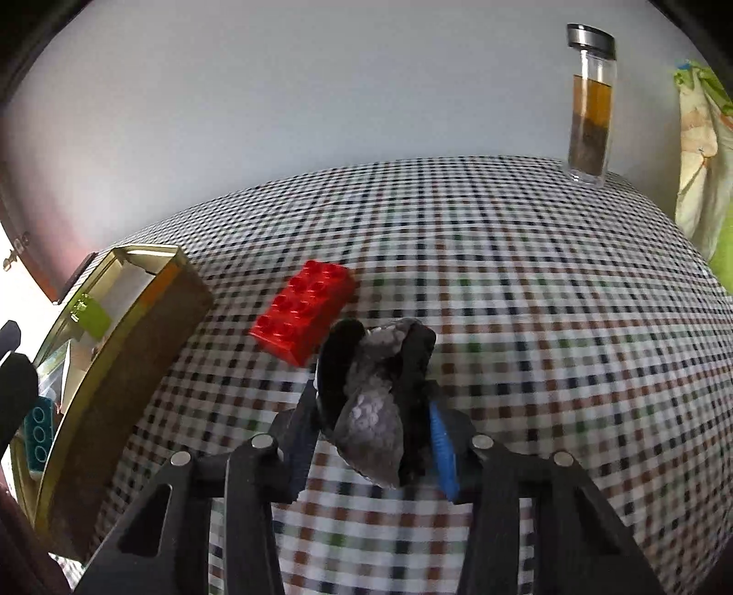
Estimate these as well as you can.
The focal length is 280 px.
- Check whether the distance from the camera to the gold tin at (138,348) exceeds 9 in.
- no
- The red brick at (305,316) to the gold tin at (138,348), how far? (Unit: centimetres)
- roughly 11.8 cm
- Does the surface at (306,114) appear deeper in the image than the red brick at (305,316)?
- yes
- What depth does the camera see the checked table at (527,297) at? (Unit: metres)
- Roughly 0.153 m.
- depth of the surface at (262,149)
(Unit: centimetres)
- 32.5 cm.
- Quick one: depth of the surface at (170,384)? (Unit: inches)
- Roughly 5.9 in from the viewpoint.
